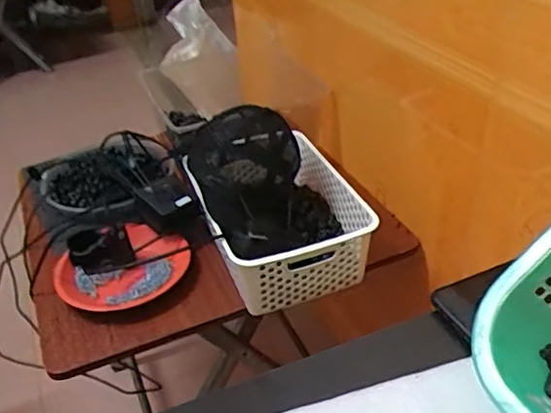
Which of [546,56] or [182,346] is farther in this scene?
[182,346]

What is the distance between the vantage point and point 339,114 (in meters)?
1.242

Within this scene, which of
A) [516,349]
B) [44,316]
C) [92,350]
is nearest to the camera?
[516,349]

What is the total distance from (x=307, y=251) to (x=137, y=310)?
258mm

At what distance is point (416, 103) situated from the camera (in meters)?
1.077

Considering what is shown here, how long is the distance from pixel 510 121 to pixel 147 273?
0.549 m

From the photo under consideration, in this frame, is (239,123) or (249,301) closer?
(249,301)

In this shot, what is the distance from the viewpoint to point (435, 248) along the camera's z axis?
0.953 meters

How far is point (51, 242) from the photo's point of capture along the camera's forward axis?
3.279ft

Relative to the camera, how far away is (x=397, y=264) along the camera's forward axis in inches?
37.07

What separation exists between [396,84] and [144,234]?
52.7 cm

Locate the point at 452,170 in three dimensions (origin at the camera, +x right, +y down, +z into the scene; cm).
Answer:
(25.9, -5.2, 86.3)

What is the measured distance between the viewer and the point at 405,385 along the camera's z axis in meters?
0.449

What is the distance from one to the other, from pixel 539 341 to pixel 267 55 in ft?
3.168

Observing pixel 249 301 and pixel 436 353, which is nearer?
pixel 436 353

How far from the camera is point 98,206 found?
1039 mm

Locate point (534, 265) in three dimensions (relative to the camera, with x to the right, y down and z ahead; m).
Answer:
(0.177, 0.040, 0.403)

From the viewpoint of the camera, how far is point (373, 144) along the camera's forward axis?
1.175 m

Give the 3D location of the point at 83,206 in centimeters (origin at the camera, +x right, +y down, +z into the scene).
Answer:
(-34.5, 0.1, 106.1)

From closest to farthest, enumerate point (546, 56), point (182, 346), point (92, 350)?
point (546, 56)
point (92, 350)
point (182, 346)

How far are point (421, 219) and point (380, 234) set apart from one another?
7.5 centimetres

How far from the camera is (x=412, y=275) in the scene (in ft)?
3.143

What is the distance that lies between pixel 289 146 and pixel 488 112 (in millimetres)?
368
